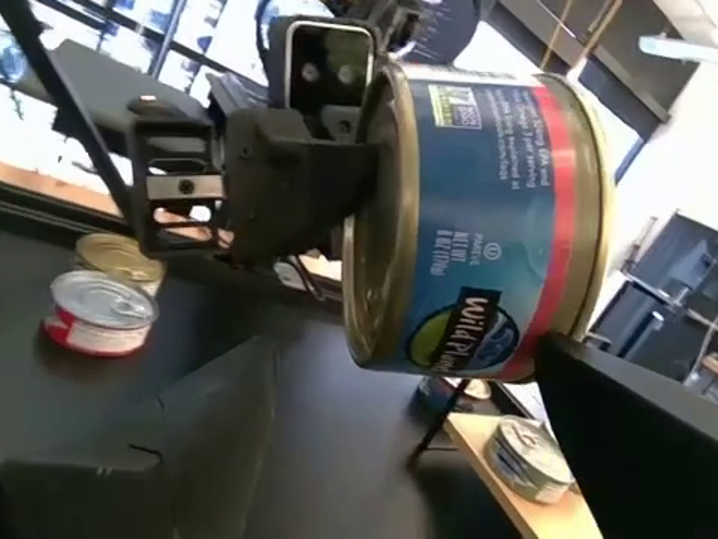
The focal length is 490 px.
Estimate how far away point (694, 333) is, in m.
3.40
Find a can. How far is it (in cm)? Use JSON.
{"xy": [476, 234], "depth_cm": 9.8}
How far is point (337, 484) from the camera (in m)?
0.41
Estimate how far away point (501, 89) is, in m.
0.10
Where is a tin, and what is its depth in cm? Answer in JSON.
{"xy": [108, 252], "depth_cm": 49.8}
